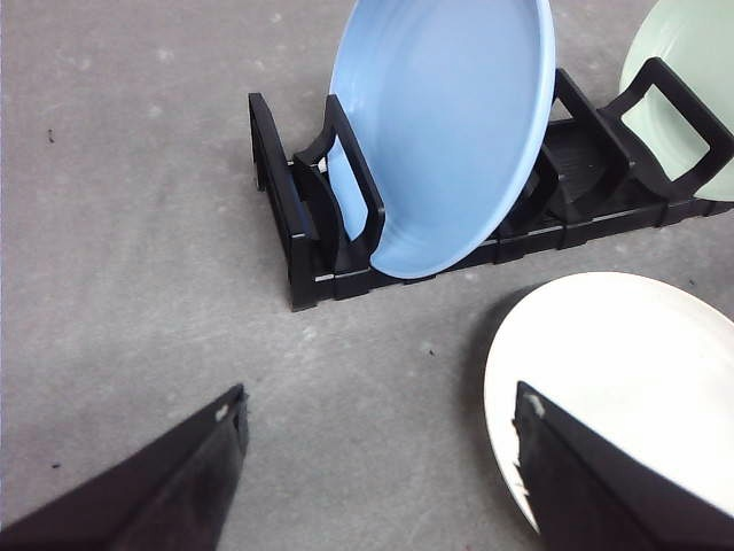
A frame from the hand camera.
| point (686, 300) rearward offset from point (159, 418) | 67 mm |
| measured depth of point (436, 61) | 326 mm |
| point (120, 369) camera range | 309 mm |
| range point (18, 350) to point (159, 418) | 96 mm |
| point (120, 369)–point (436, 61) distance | 267 mm |
